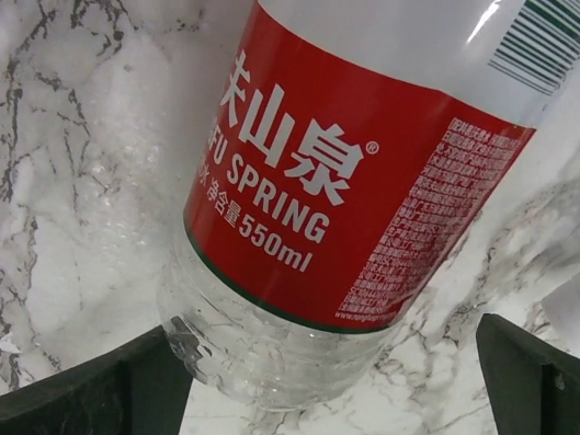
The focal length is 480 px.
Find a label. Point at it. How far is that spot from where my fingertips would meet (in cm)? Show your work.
Where the fingertips would meet: at (335, 324), depth ~ 14.9 cm
Label: at (355, 164), depth ~ 8.1 cm
Forward = object depth - fingertip depth = 8.1 - 14.9 = -6.8 cm
Right of the fingertips ~ 0.6 cm
Down from the fingertips ~ -3.6 cm
Distance = sqrt(forward**2 + right**2 + down**2) = sqrt((-6.8)**2 + 0.6**2 + (-3.6)**2) = 7.7 cm
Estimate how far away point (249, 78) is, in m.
0.083
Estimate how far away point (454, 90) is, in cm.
7.6
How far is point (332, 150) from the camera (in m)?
0.080
